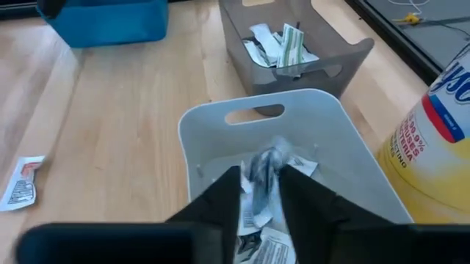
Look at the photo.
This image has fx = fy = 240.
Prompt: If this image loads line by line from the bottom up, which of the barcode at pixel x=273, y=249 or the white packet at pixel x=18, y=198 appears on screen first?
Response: The barcode.

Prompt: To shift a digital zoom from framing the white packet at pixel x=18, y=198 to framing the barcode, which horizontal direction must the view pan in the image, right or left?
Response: Right.

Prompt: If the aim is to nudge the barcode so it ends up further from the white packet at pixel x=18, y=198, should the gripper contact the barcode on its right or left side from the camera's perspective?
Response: Left.

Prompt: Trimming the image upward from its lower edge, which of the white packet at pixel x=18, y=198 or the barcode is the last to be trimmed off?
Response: The white packet.

